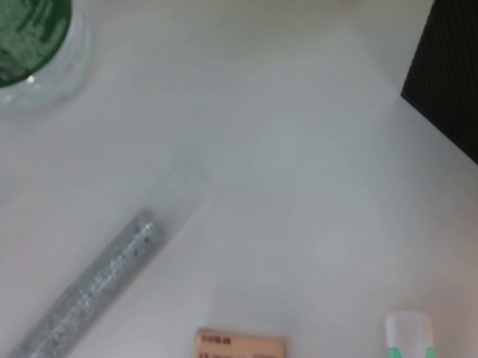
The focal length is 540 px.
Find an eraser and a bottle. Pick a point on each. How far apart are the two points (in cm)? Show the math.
Eraser: at (213, 344), depth ~ 18.5 cm
Bottle: at (39, 29), depth ~ 19.0 cm
Difference in the image plane ~ 12.5 cm
Depth difference = 19.0 - 18.5 = 0.5 cm
Total distance = sqrt(difference in the image plane**2 + depth difference**2) = sqrt(12.5**2 + 0.5**2) = 12.5 cm
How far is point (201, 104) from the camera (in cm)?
22.5
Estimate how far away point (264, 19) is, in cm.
23.5
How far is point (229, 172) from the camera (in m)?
0.215
